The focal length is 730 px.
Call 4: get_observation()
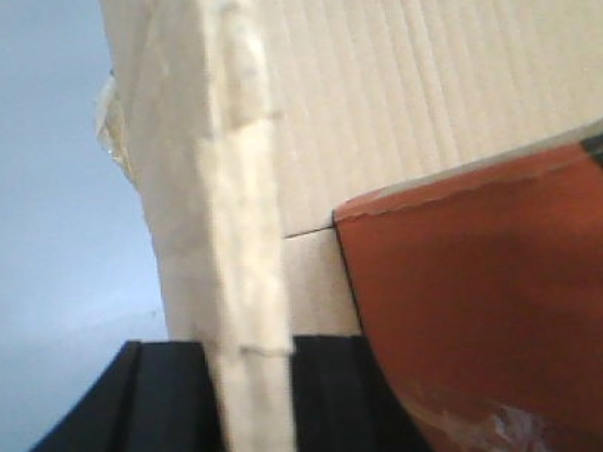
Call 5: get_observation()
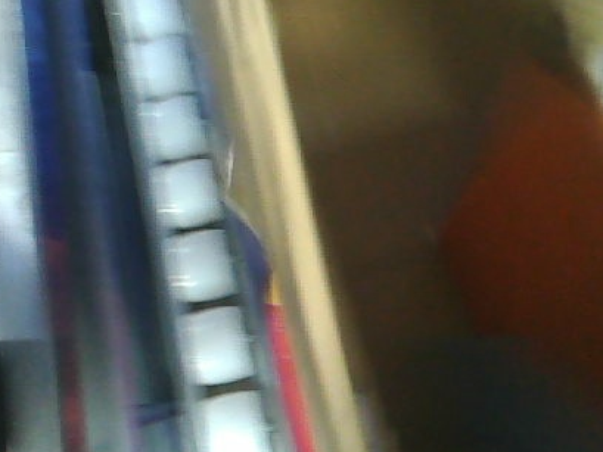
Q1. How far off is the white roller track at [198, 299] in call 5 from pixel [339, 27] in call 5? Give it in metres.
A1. Somewhere around 0.141 metres.

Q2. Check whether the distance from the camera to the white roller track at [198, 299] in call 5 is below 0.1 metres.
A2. No.

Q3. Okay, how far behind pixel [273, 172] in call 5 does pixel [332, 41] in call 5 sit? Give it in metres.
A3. Looks like 0.207 metres.

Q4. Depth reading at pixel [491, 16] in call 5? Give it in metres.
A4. Looks like 0.349 metres.

